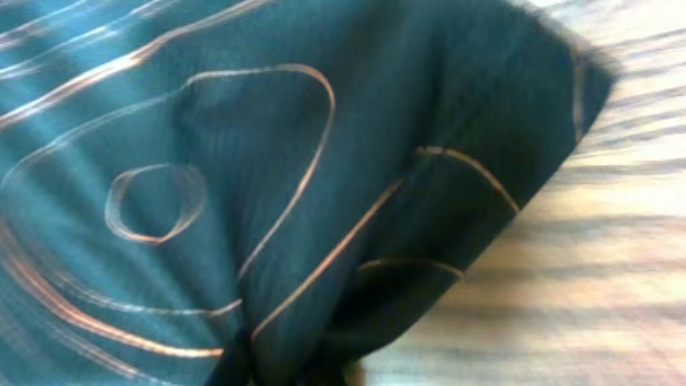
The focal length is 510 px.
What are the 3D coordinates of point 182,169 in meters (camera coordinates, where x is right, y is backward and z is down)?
(-0.036, -0.112, -0.005)

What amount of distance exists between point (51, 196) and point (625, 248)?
0.418ft

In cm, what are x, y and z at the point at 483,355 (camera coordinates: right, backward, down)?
(2.8, -10.8, 3.2)

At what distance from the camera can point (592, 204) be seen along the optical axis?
0.101 meters

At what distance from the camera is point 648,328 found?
0.105 meters

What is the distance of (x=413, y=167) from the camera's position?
10.4cm

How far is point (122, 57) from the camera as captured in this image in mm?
114

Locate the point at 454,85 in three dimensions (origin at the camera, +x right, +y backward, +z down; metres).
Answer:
(0.021, -0.100, -0.020)

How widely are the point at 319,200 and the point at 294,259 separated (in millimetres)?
13

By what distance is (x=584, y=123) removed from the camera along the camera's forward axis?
0.099 m

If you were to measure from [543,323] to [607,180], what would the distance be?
0.030 m

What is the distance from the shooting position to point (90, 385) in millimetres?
121

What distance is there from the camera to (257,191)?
10.8cm

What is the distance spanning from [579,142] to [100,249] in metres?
0.106

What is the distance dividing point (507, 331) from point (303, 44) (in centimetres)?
7.0

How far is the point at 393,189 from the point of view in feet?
0.343

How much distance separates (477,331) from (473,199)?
0.027 metres

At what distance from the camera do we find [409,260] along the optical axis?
0.107m
